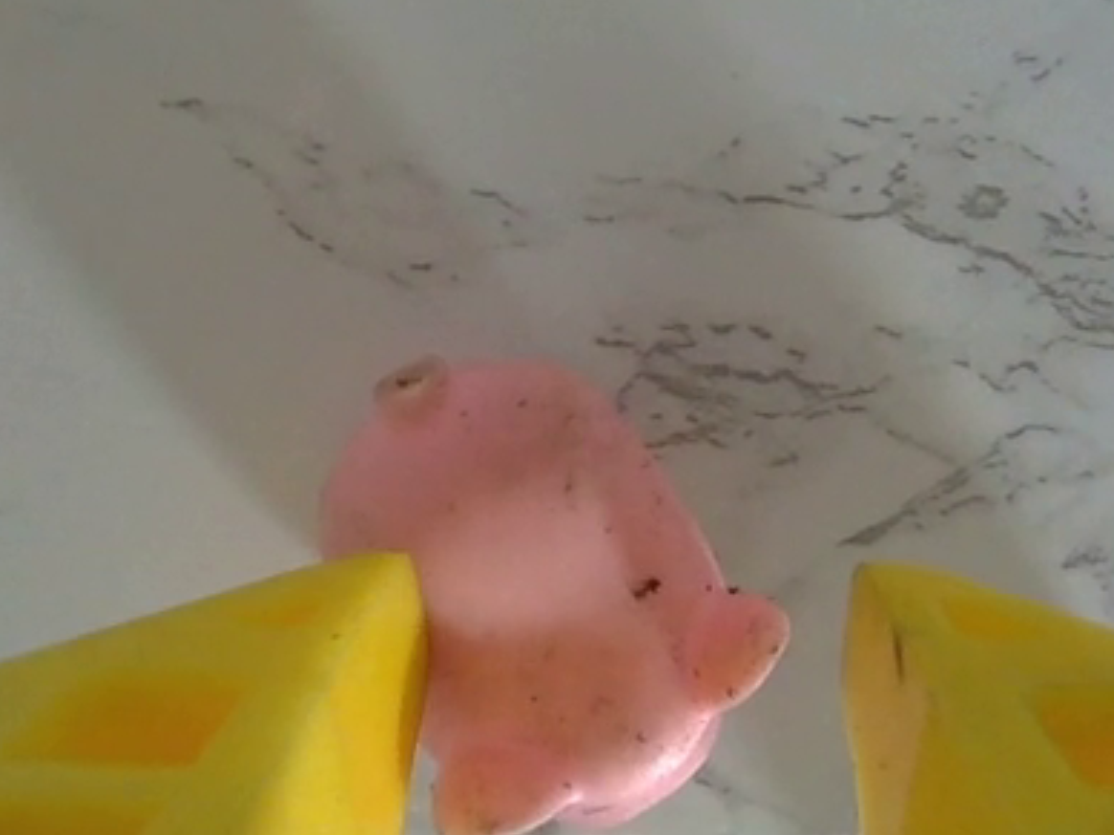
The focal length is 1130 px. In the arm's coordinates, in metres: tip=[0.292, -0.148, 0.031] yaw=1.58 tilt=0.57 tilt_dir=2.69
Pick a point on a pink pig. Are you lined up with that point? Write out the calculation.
Pink pig: at (592, 644)
Where the gripper would land: (635, 616)
Gap right in the image ≈ -0.004 m
Gap up in the image ≈ -0.002 m
Image right, in the arm's axes = (cos(yaw), sin(yaw)) = (cos(1.58), sin(1.58)) = (-0.009, 1.000)
Image up, in the arm's axes = (-sin(yaw), cos(yaw)) = (-1.000, -0.009)
Move = gap right × image right + gap up × image up = -0.004 × (-0.009, 1.000) + (-0.002) × (-1.000, -0.009) = (0.002, -0.004) m
Goal = tip + move = (0.292, -0.148) + (0.002, -0.004) = (0.294, -0.152) m
Distance to move = √(0.002² + (-0.004)²) = 0.004 m
Lined up (within 0.02 m)? 0.004 < 0.02, so yes
